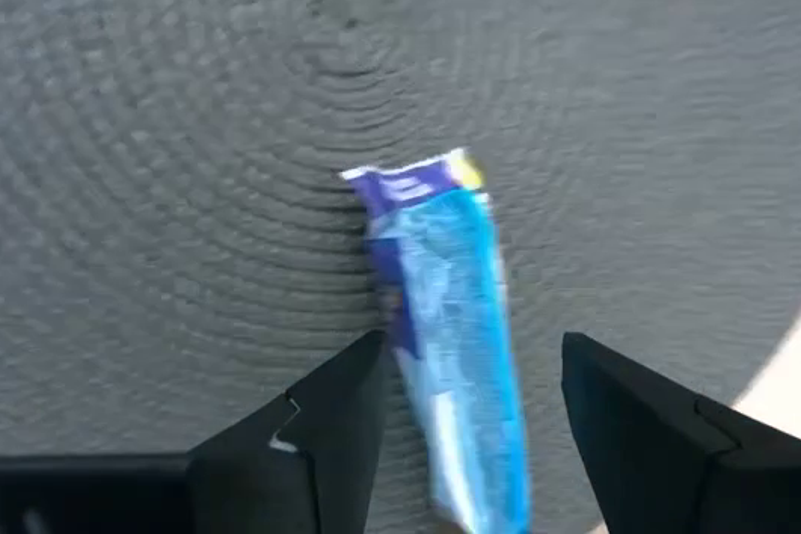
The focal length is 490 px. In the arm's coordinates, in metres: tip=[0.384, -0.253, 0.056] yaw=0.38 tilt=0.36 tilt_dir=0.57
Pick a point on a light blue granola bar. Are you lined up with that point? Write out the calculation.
Light blue granola bar: pixel (450, 338)
Going straight down, the gripper lands at: (456, 331)
Gap right in the image ~ -0.002 m
Gap up in the image ~ -0.001 m
Image right, in the arm's axes = (cos(yaw), sin(yaw)) = (cos(0.38), sin(0.38)) = (0.929, 0.371)
Image up, in the arm's axes = (-sin(yaw), cos(yaw)) = (-0.371, 0.929)
Move = gap right * image right + gap up * image up = -0.002 * (0.929, 0.371) + (-0.001) * (-0.371, 0.929) = (-0.001, -0.002) m
Target = tip + move = (0.384, -0.253) + (-0.001, -0.002) = (0.383, -0.255) m
Distance to move = sqrt((-0.001)**2 + (-0.002)**2) = 0.002 m
Lined up (within 0.02 m)? 0.002 < 0.02, so yes
